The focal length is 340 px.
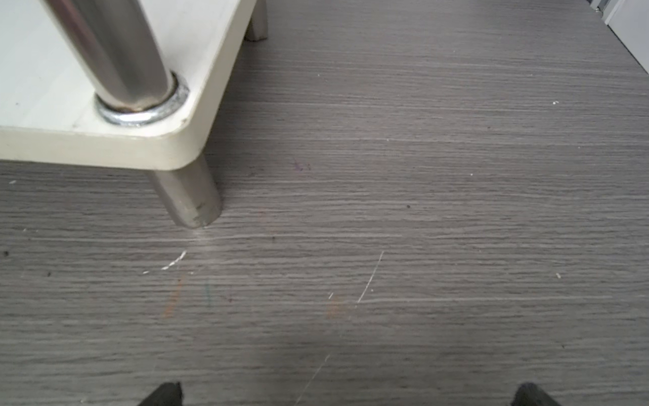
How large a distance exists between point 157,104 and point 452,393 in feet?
0.491

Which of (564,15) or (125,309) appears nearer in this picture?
(125,309)

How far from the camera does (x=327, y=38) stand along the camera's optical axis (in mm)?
277

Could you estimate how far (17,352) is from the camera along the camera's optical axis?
0.143 m

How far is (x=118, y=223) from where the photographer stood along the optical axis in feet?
0.577

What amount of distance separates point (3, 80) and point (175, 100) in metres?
0.065

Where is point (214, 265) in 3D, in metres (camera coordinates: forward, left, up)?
(0.163, 0.051, -0.027)

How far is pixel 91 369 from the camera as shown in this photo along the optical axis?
139 mm

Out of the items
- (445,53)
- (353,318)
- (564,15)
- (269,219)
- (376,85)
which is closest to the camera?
(353,318)

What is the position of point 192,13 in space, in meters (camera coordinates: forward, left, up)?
(0.160, 0.059, 0.081)

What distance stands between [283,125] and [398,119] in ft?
0.249

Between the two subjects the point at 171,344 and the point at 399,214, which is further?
the point at 399,214

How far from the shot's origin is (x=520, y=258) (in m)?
0.166

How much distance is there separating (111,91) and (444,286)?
0.150 m

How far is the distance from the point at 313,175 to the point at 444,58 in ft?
0.513

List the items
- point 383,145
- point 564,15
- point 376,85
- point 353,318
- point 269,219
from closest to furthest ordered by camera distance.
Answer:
point 353,318 → point 269,219 → point 383,145 → point 376,85 → point 564,15

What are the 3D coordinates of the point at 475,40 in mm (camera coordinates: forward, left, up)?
(282, -130, 130)

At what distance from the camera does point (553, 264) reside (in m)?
0.164

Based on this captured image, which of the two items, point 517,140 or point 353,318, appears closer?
point 353,318

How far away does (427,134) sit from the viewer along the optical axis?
0.217 m

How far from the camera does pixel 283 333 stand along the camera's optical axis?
5.74 inches

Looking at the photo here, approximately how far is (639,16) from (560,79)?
0.196 meters

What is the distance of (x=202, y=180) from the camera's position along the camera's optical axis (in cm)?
15.6
